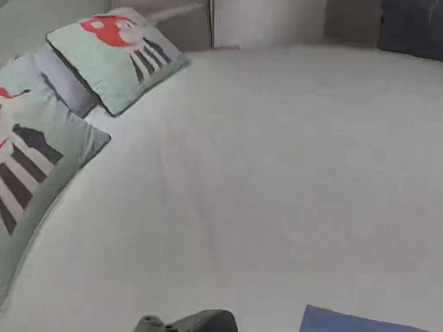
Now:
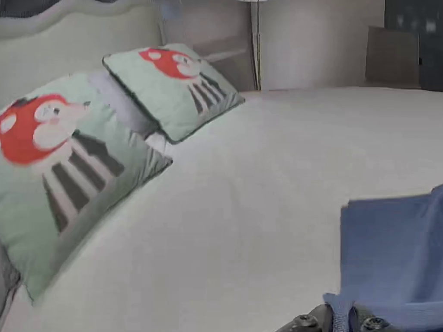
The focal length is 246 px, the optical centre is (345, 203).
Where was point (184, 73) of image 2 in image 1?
[126, 40]
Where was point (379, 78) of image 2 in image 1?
[337, 34]
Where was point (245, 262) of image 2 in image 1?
[168, 252]
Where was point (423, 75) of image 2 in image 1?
[384, 34]
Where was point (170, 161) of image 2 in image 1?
[109, 137]
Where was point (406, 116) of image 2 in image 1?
[353, 82]
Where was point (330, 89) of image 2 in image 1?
[280, 49]
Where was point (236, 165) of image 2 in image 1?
[168, 141]
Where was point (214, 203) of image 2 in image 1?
[144, 187]
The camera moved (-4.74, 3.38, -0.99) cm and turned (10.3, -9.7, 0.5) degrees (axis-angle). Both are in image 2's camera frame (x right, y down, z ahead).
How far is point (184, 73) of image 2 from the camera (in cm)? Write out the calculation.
Same point in image 1: (126, 40)
Lens distortion: too large to triangulate
Depth by eye ≈ 61.3 cm
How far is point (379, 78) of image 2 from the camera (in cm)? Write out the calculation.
Same point in image 1: (337, 34)
Lens distortion: too large to triangulate
Depth by eye ≈ 158.9 cm
